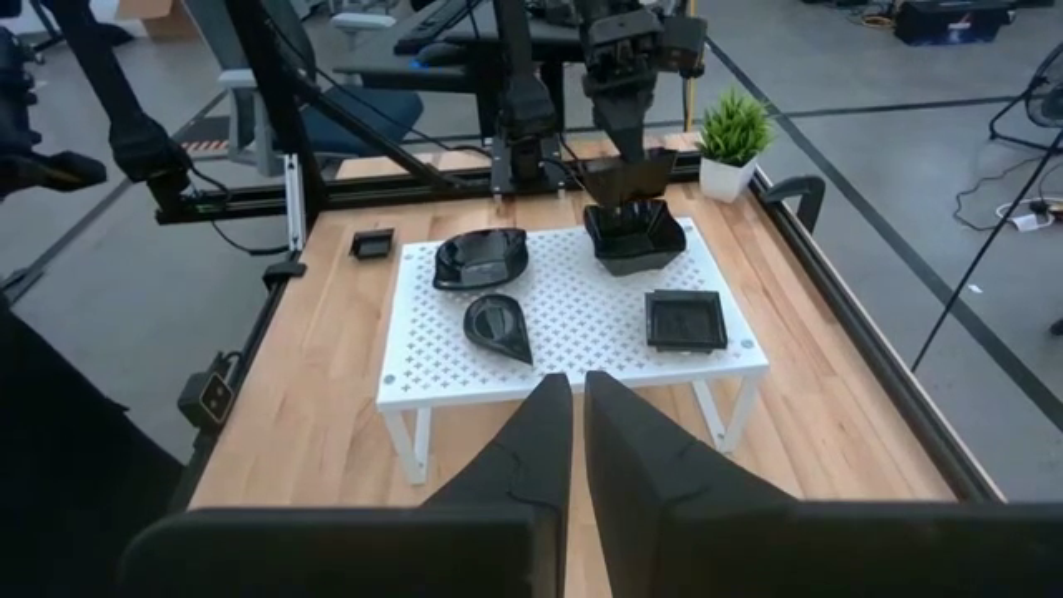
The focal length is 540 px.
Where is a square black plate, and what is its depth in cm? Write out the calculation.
Position in the image: (685, 313)
Endpoints: (646, 322), (724, 322)
Size in pixels = 724 - 646 = 78 px
Real size ≈ 6.4 cm
Distance = focal length · real size / size in pixels = 540 · 6.4 / 78 = 44.3 cm
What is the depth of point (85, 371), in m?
1.785
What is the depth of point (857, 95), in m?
3.151
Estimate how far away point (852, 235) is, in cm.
216.4
